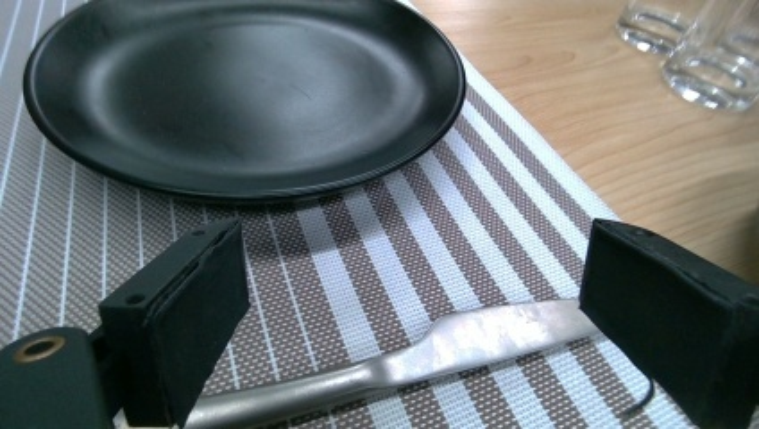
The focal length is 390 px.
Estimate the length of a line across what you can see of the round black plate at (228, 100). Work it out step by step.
Actual size ≈ 19.1 cm
Edge pixels: (25, 100), (462, 100)
Size in the image = 462 − 25 = 437 px
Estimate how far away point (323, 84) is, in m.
0.227
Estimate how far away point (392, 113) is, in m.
0.213
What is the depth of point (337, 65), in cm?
24.0
